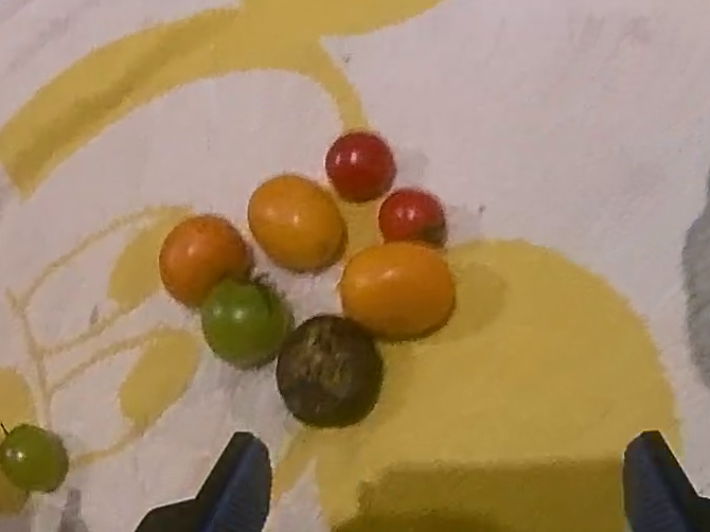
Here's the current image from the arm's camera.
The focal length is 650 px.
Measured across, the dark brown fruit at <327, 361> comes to 1.5 inches.
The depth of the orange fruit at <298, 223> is 9.9 inches.
